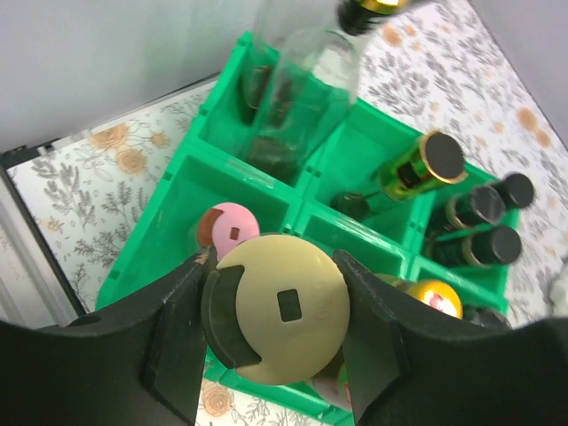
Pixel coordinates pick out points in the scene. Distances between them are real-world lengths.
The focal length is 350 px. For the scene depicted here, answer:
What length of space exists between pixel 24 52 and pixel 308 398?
15.06 inches

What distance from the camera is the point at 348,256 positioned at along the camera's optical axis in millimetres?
134

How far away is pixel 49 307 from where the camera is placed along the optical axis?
32.1 centimetres

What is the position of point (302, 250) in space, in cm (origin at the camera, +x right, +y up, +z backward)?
(0.8, -1.1, -11.2)

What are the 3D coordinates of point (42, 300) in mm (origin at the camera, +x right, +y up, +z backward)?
(-219, -78, -321)

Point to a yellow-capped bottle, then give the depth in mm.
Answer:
(277, 306), 108 mm

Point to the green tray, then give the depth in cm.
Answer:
(266, 173), 33.3 cm

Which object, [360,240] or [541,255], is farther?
[541,255]

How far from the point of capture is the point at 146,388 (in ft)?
0.243

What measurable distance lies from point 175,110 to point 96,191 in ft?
0.405

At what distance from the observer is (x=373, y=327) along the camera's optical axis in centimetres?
8.7

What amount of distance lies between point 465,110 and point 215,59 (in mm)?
369

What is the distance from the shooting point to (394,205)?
0.321m

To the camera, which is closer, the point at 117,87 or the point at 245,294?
the point at 245,294

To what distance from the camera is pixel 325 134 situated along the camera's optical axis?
0.252 metres

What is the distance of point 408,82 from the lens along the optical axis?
49.7 cm

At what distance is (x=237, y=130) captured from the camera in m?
0.401

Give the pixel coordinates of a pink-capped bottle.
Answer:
[231, 231]

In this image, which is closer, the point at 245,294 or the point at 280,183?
the point at 245,294

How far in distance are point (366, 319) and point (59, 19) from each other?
0.318 m
